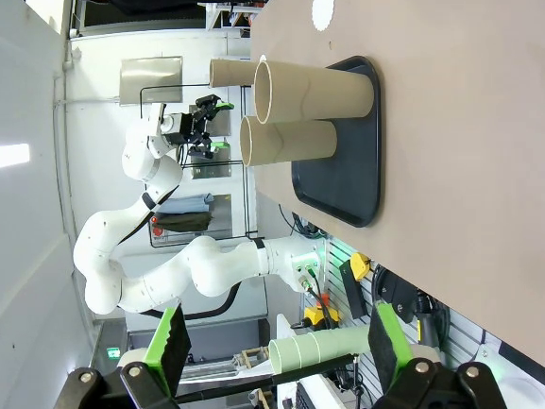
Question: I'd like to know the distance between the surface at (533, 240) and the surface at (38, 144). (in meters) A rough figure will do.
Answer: 4.16 m

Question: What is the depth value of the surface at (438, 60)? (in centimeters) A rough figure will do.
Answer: 33 cm

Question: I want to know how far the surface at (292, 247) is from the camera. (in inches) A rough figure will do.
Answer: 40 in

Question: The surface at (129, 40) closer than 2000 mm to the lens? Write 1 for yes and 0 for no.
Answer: 0

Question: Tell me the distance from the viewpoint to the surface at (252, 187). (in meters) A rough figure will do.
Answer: 4.39 m

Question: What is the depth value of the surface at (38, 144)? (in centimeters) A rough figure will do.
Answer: 319 cm

